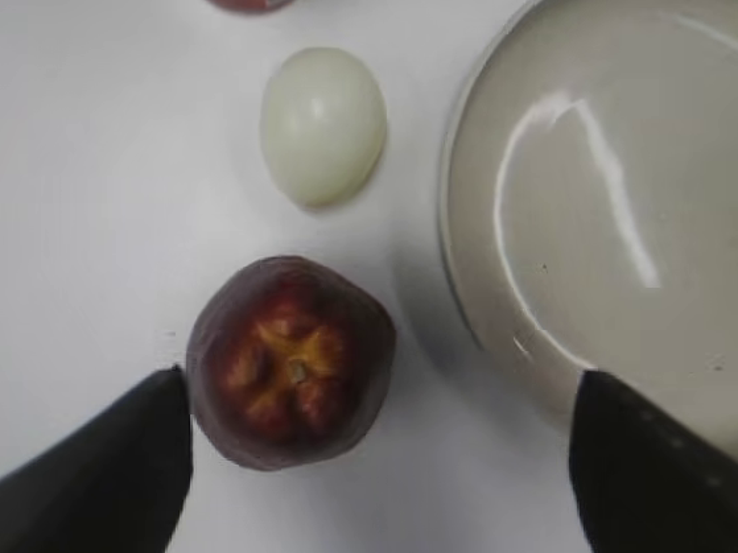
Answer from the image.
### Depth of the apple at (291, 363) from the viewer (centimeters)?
Depth: 16.3 cm.

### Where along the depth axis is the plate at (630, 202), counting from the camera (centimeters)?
24.5 cm.

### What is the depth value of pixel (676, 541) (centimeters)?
About 8.6 cm.

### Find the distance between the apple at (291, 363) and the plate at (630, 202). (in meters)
Roughly 0.152 m in a straight line.

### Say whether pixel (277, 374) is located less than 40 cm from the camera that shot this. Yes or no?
Yes.

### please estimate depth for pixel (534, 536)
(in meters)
Maybe 0.254 m.

